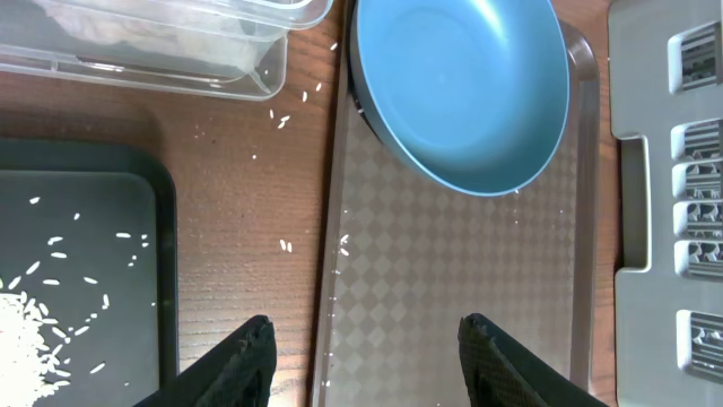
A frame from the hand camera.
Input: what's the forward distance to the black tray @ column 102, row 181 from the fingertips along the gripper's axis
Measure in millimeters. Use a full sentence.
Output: The forward distance from the fingertips along the gripper's pointing direction to the black tray @ column 102, row 181 is 110 millimetres.
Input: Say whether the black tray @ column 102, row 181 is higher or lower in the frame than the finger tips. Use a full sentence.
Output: In the frame, the black tray @ column 102, row 181 appears higher than the finger tips.
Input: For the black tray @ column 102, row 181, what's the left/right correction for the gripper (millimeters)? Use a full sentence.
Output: Centering the tool tip on the black tray @ column 102, row 181 calls for a sideways translation of 141 millimetres to the left.
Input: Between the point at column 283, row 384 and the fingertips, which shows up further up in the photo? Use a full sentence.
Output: The fingertips are further up in the photo.
